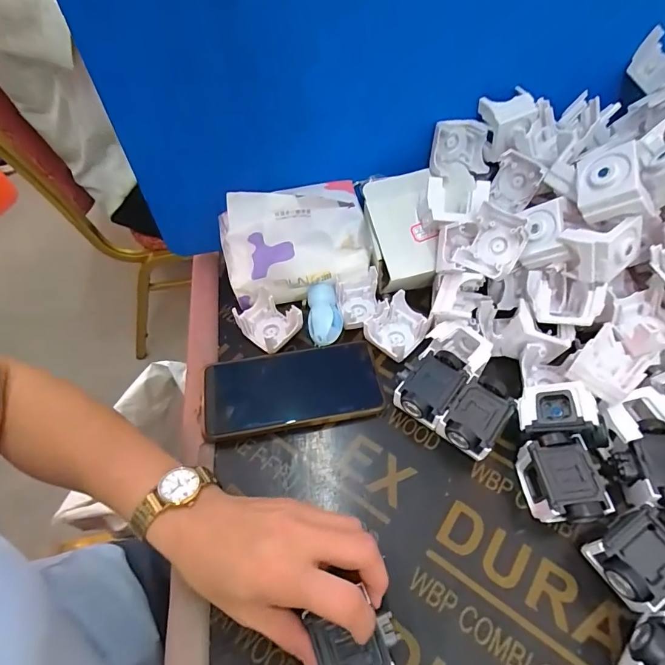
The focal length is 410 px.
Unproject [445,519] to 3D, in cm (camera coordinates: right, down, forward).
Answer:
(8.8, 14.6, 32.2)

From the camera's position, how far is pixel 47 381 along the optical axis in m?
0.332

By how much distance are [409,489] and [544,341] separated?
178mm

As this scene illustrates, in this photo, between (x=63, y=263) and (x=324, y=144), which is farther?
(x=63, y=263)

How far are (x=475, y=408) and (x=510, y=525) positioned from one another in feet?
0.301

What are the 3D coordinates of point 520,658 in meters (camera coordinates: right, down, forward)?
(0.124, 0.215, 0.272)

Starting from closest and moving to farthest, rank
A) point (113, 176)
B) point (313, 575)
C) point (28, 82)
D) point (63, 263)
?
point (313, 575) < point (28, 82) < point (113, 176) < point (63, 263)

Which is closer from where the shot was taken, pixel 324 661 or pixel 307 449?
pixel 324 661

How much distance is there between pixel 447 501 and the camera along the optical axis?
0.330 metres

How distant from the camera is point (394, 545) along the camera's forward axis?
1.025 feet

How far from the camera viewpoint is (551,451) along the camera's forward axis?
31.0 centimetres

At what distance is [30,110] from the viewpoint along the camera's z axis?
779mm

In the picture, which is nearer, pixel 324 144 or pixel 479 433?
pixel 479 433

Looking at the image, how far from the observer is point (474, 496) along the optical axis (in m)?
0.333

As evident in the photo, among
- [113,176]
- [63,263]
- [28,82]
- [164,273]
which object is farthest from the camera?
[63,263]

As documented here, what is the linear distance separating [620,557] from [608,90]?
46.0 centimetres

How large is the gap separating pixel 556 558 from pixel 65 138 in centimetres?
102.8

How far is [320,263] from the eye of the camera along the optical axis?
41.8 centimetres

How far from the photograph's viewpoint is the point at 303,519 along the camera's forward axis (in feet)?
0.844

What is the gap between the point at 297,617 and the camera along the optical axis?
25.4cm

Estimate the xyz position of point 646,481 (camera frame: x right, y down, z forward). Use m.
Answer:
(0.228, 0.108, 0.298)

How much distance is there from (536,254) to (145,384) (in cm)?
50.3

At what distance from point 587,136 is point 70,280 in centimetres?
189.3
